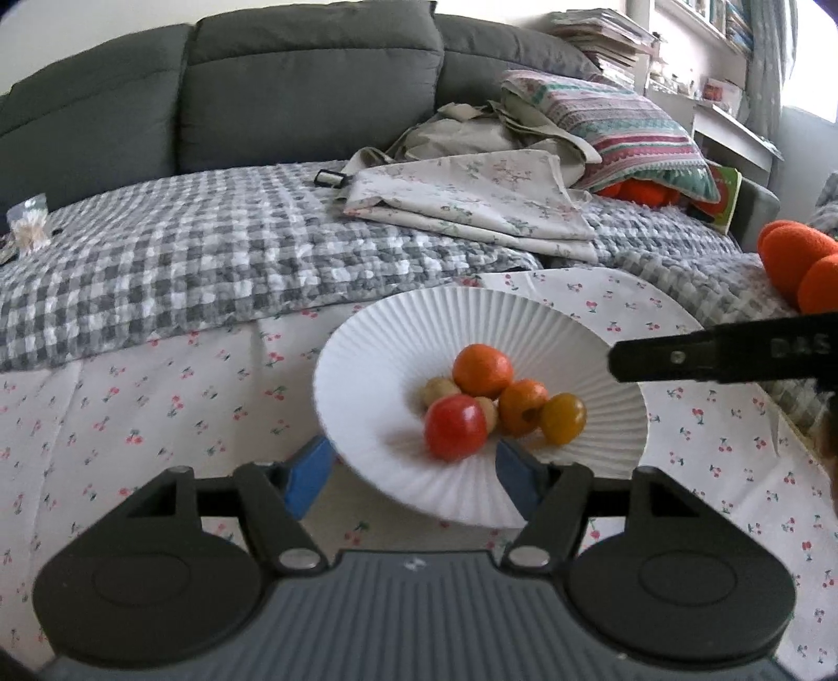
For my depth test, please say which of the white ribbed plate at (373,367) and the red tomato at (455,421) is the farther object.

The white ribbed plate

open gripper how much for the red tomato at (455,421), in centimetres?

3.5 cm

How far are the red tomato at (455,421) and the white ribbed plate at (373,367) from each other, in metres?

0.078 m

